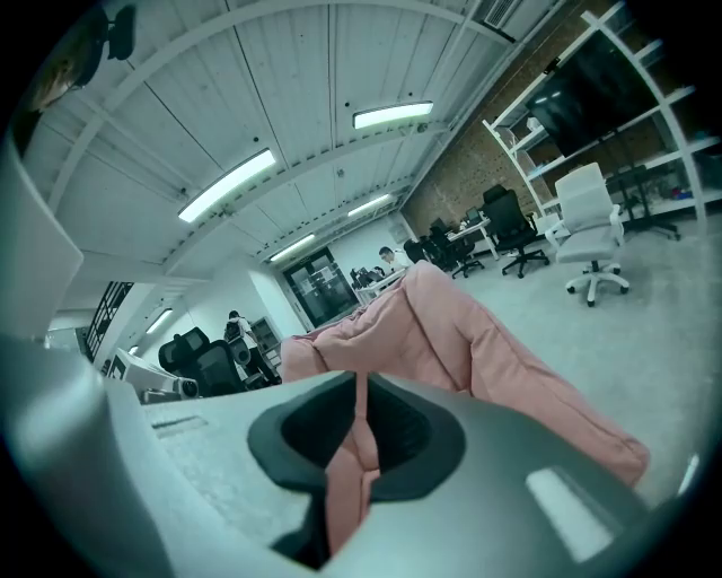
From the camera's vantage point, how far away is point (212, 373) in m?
0.795

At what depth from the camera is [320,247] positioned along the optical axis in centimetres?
454.1

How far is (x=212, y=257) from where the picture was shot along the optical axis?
9.395ft

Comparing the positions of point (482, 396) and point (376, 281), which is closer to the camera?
point (482, 396)

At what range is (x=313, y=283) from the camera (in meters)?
4.430

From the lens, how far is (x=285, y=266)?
450.8cm

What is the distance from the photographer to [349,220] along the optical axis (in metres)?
4.516

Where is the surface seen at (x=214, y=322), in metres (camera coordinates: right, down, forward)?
(-3.347, 0.732, 3.144)

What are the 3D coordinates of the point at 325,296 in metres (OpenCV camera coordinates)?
(-0.963, 0.163, 4.459)

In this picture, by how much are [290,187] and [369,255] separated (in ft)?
8.896

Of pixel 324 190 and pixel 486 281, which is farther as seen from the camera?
pixel 324 190

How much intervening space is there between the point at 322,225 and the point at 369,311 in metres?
4.131

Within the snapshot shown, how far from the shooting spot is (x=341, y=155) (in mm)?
2229

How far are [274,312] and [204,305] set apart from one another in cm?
176.5

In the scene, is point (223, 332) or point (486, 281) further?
point (223, 332)

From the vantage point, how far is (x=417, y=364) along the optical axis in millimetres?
482

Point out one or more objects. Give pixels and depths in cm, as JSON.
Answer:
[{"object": "pink seat", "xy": [475, 338], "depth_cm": 35.8}]

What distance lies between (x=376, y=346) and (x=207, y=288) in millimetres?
4486
